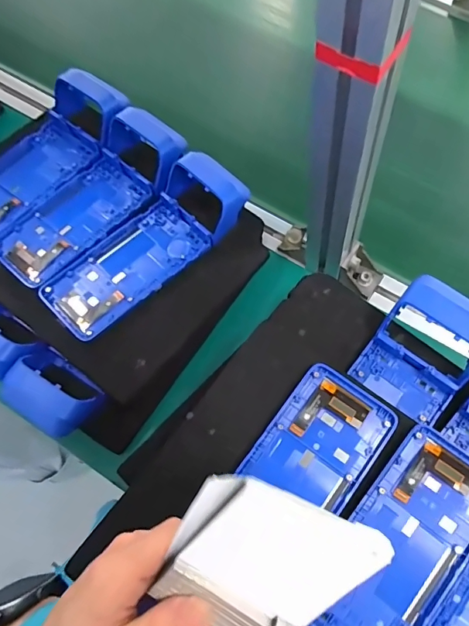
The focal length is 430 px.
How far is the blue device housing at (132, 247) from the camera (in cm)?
44.1
